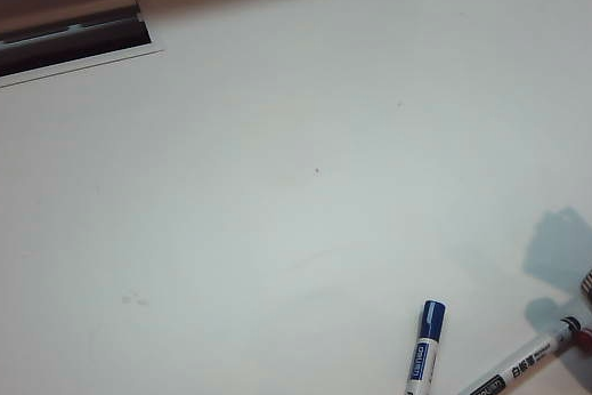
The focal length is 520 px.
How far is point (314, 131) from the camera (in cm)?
49.7
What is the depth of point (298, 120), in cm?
50.4
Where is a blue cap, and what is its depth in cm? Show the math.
Pixel: (434, 312)
Endpoints: (428, 336), (435, 302)
Apparent span = sqrt((435 - 428)**2 + (336 - 302)**2) = 35 px
Physical span ~ 2.8 cm
Distance = focal length * physical span / apparent span = 520 * 2.8 / 35 = 41.6 cm
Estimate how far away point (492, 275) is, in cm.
42.6
